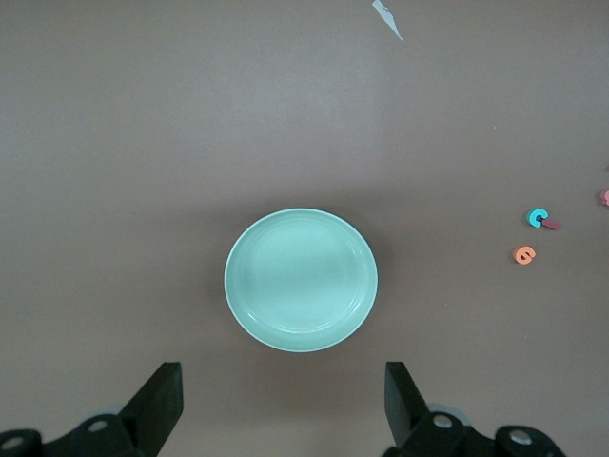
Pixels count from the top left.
From the fingertips, the distance to the green plate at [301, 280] comes to 33.0 centimetres.
